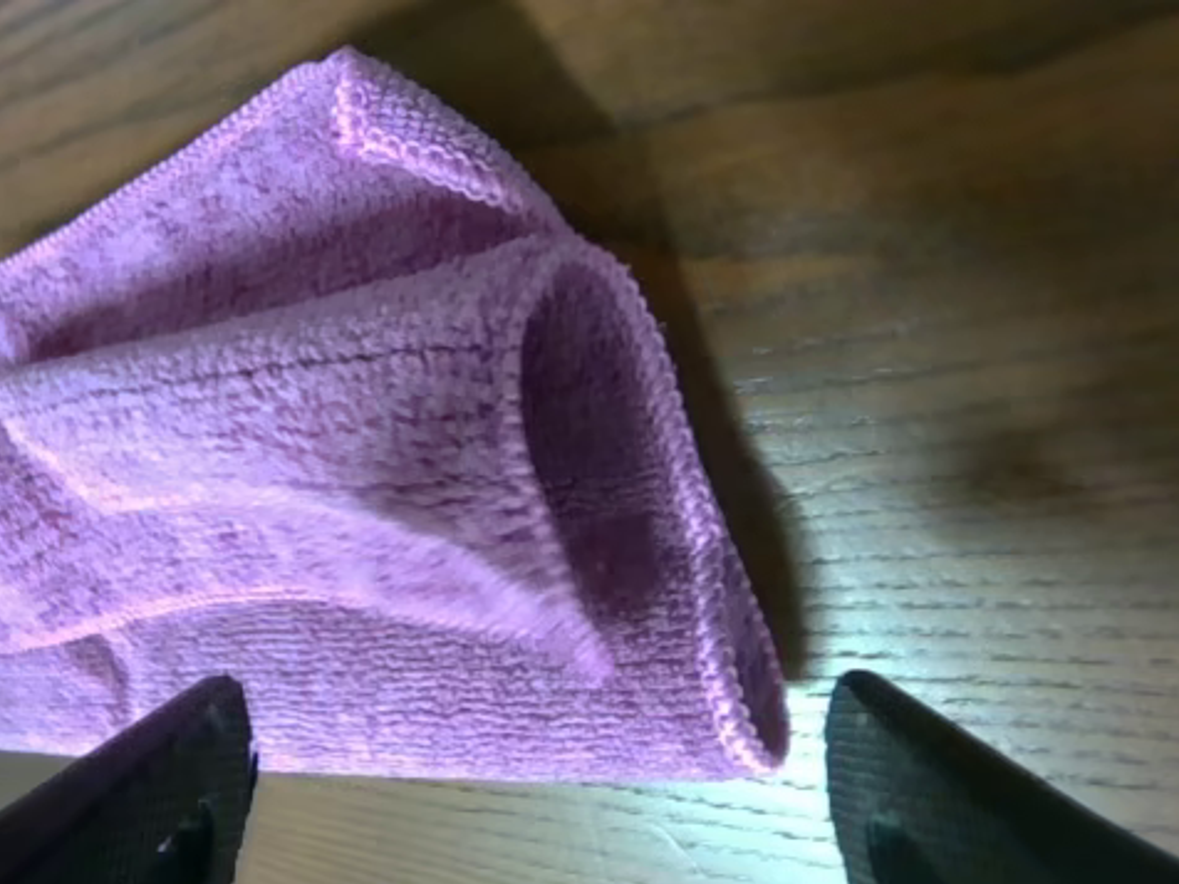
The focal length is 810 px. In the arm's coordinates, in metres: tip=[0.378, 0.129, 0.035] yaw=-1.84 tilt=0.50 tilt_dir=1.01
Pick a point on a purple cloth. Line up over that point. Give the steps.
Purple cloth: at (268, 444)
Going straight down, the gripper lands at: (605, 643)
Gap right in the image ~ -0.050 m
Gap up in the image ~ 0.026 m
Image right, in the arm's axes = (cos(yaw), sin(yaw)) = (cos(-1.84), sin(-1.84)) = (-0.266, -0.964)
Image up, in the arm's axes = (-sin(yaw), cos(yaw)) = (0.964, -0.266)
Move = gap right * image right + gap up * image up = -0.050 * (-0.266, -0.964) + 0.026 * (0.964, -0.266) = (0.038, 0.041) m
New position = tip + move = (0.378, 0.129) + (0.038, 0.041) = (0.416, 0.170) m
Distance to move = sqrt(0.038**2 + 0.041**2) = 0.056 m
Lined up to begin with (within 0.02 m)? 0.056 >= 0.02, so no
